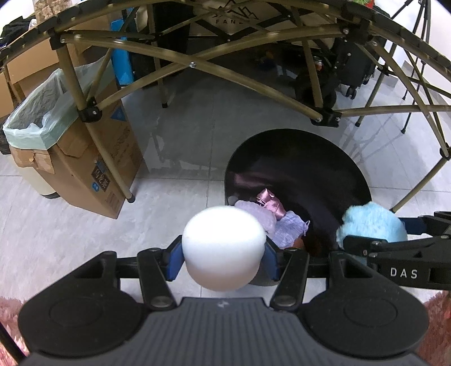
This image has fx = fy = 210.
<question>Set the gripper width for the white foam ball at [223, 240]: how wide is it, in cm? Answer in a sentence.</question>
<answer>The white foam ball at [223, 240] is approximately 5.1 centimeters in width.</answer>
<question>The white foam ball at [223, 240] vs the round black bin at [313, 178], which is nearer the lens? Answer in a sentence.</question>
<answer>Comparing how far the white foam ball at [223, 240] and the round black bin at [313, 178] are from the camera, the nearer is the white foam ball.</answer>
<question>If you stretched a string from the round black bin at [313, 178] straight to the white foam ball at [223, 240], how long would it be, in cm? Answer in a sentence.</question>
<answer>The distance from the round black bin at [313, 178] to the white foam ball at [223, 240] is 31.3 centimeters.</answer>
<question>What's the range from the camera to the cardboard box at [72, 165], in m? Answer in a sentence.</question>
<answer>Relative to the camera, the cardboard box at [72, 165] sits at a depth of 0.325 meters.</answer>
